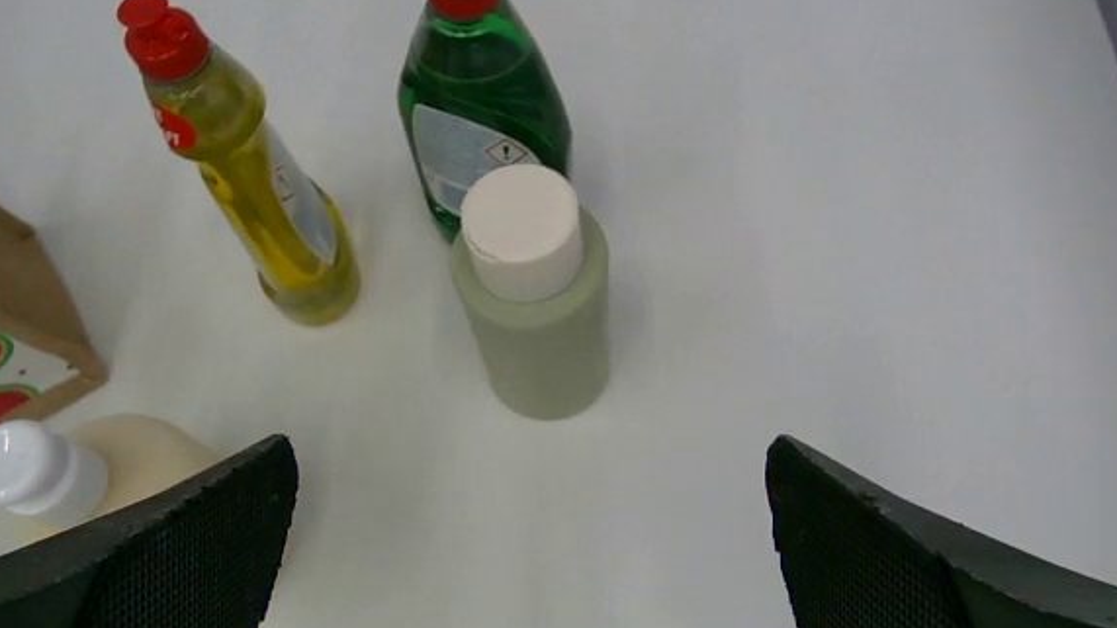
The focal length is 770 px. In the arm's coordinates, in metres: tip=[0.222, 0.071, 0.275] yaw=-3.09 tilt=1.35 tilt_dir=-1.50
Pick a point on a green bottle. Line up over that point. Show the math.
Green bottle: at (482, 110)
Spot straight below the gripper: (573, 621)
Error right in the image ≈ -0.034 m
Error up in the image ≈ 0.208 m
Image right, in the arm's axes = (cos(yaw), sin(yaw)) = (cos(-3.09), sin(-3.09)) = (-0.999, -0.052)
Image up, in the arm's axes = (-sin(yaw), cos(yaw)) = (0.052, -0.999)
Move = error right * image right + error up * image up = -0.034 * (-0.999, -0.052) + 0.208 * (0.052, -0.999) = (0.045, -0.206) m
New position = tip + move = (0.222, 0.071) + (0.045, -0.206) = (0.267, -0.135) m
Length of the move = sqrt(0.045^2 + (-0.206)^2) = 0.211 m
Already lined up (within 0.02 m)? 0.211 >= 0.02, so no
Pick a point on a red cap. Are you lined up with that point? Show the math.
Red cap: at (165, 40)
Spot straight below the gripper: (573, 621)
Error right in the image ≈ -0.152 m
Error up in the image ≈ 0.193 m
Image right, in the arm's axes = (cos(yaw), sin(yaw)) = (cos(-3.09), sin(-3.09)) = (-0.999, -0.052)
Image up, in the arm's axes = (-sin(yaw), cos(yaw)) = (0.052, -0.999)
Move = error right * image right + error up * image up = -0.152 * (-0.999, -0.052) + 0.193 * (0.052, -0.999) = (0.162, -0.185) m
New position = tip + move = (0.222, 0.071) + (0.162, -0.185) = (0.384, -0.114) m
Length of the move = sqrt(0.162^2 + (-0.185)^2) = 0.246 m
Lined up (within 0.02 m)? 0.246 >= 0.02, so no
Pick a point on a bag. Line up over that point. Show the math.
Bag: at (4, 343)
Spot straight below the gripper: (573, 621)
Error right in the image ≈ -0.300 m
Error up in the image ≈ 0.135 m
Image right, in the arm's axes = (cos(yaw), sin(yaw)) = (cos(-3.09), sin(-3.09)) = (-0.999, -0.052)
Image up, in the arm's axes = (-sin(yaw), cos(yaw)) = (0.052, -0.999)
Move = error right * image right + error up * image up = -0.300 * (-0.999, -0.052) + 0.135 * (0.052, -0.999) = (0.307, -0.119) m
New position = tip + move = (0.222, 0.071) + (0.307, -0.119) = (0.529, -0.048) m
Length of the move = sqrt(0.307^2 + (-0.119)^2) = 0.329 m
Already lined up (within 0.02 m)? 0.329 >= 0.02, so no
